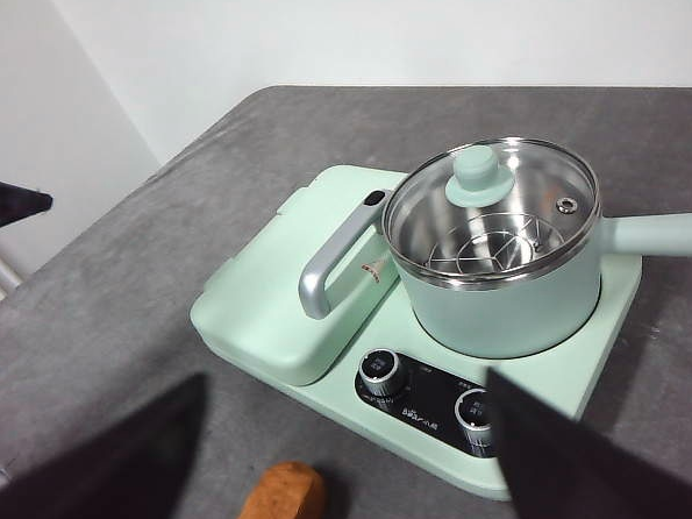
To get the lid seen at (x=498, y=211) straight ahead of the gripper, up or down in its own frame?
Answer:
down
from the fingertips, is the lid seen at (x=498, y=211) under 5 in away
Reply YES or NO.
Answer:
NO
